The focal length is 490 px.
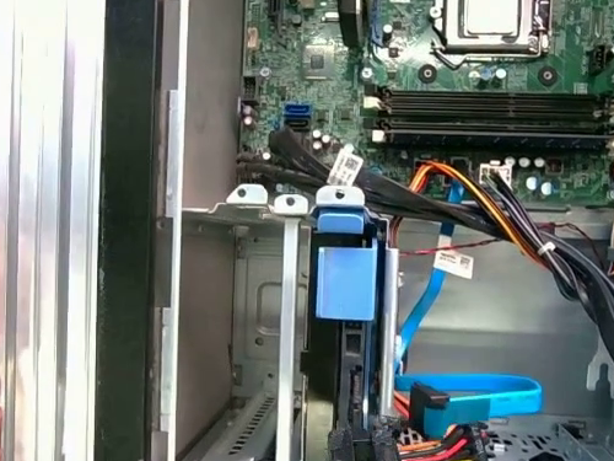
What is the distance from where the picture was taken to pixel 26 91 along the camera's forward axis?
1.203ft

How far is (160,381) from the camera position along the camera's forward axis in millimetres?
172

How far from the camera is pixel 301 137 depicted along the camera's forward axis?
1.044ft

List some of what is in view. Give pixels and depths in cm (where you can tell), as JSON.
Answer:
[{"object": "red-yellow power plug", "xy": [437, 454], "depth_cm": 16.7}, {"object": "blue data cable", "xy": [480, 394]}]

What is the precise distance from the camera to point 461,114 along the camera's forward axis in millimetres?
300

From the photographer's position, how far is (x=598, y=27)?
0.981 feet

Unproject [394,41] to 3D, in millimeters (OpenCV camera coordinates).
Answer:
(56, -120, 315)

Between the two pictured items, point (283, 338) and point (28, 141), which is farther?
point (28, 141)

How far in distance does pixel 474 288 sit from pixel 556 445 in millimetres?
109

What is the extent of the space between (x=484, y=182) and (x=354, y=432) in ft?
0.583

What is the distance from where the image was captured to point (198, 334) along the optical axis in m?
0.262

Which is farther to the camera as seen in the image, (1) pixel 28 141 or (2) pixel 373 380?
(1) pixel 28 141

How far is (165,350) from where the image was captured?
6.77 inches

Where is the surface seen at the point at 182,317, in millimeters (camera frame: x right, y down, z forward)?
(-61, 43, 241)

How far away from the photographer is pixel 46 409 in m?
0.358

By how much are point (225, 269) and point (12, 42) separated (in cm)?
23.4

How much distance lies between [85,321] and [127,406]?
21.2cm

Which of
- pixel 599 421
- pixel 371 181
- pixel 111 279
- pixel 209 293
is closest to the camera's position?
pixel 111 279
